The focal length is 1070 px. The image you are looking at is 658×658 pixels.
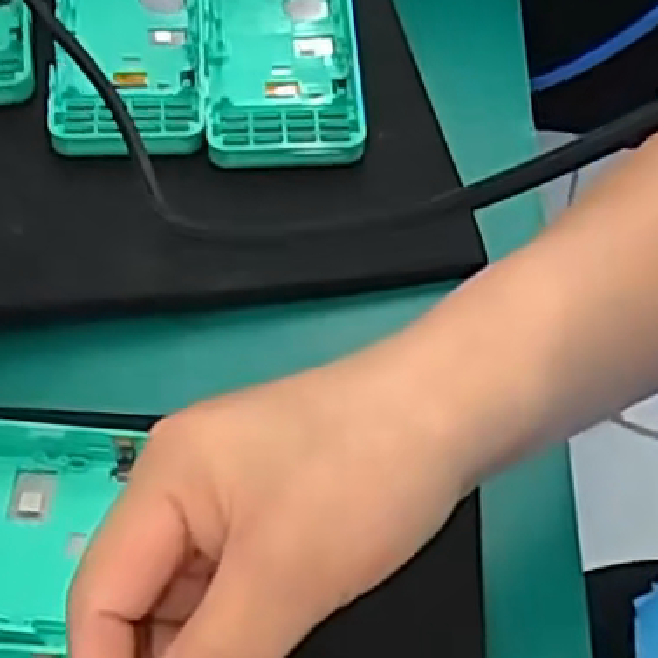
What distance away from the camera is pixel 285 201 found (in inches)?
19.06

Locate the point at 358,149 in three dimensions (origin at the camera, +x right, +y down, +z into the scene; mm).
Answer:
(14, -82, 483)

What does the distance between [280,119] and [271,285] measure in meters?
0.098

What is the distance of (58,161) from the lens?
0.481 metres

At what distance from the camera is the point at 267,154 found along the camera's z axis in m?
0.480

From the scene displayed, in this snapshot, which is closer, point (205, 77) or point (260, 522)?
point (260, 522)

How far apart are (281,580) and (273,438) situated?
3.2 centimetres

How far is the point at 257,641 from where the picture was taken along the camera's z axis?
0.816 feet

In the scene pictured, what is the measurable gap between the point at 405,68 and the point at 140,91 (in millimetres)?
133

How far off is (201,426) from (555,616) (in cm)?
29.3

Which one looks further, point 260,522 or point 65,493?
point 65,493

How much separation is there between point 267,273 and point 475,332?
7.16 inches

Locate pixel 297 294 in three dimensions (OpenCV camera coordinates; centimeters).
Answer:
(-1.4, -1.5, 45.7)

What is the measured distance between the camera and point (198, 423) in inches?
10.31

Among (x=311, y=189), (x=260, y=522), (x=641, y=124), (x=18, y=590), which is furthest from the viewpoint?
(x=311, y=189)

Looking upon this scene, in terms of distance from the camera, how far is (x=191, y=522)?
255 millimetres

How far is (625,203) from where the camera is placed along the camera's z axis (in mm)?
321

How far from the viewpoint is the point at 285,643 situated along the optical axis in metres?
0.251

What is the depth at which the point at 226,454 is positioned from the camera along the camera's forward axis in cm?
25.4

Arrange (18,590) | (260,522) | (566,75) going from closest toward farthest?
1. (260,522)
2. (18,590)
3. (566,75)

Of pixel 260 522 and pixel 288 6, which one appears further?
pixel 288 6

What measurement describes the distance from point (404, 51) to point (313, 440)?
0.329 m

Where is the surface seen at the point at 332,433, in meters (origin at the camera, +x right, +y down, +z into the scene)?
(0.001, 0.024, 0.257)
